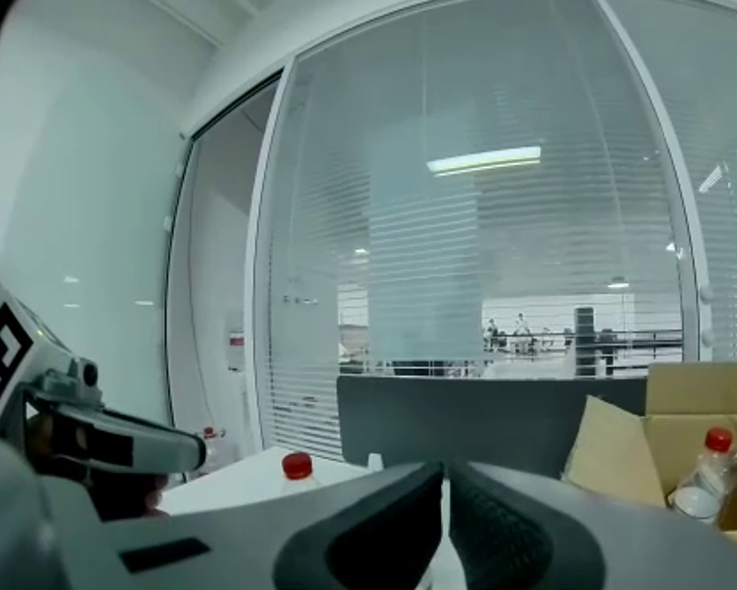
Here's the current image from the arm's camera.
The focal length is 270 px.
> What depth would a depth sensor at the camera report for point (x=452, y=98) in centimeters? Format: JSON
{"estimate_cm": 68.0}
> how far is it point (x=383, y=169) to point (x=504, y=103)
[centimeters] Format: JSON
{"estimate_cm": 38.4}
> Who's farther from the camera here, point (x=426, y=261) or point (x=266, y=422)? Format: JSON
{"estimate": "point (x=266, y=422)"}
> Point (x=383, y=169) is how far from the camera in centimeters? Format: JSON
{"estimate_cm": 76.7}
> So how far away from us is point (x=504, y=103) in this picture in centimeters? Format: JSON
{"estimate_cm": 59.9}
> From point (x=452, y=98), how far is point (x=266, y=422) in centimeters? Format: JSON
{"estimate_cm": 118.1}
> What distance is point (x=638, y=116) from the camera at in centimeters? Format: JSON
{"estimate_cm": 40.0}
